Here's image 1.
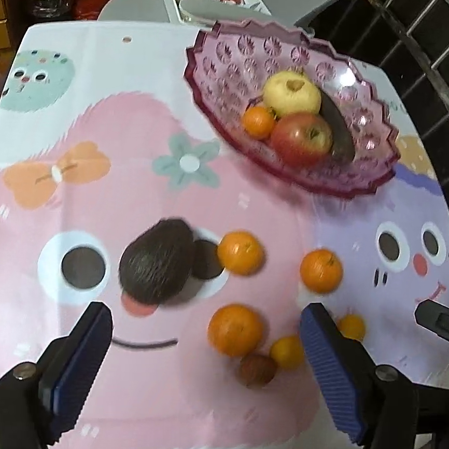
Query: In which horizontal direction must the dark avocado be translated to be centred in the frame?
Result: right
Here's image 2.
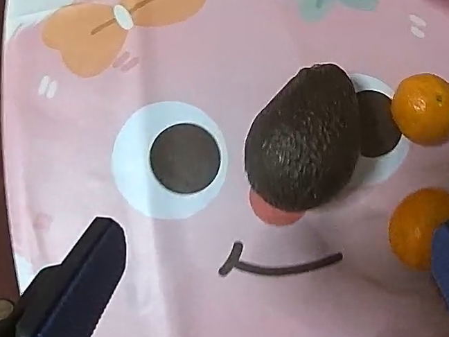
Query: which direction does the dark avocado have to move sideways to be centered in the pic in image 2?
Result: left
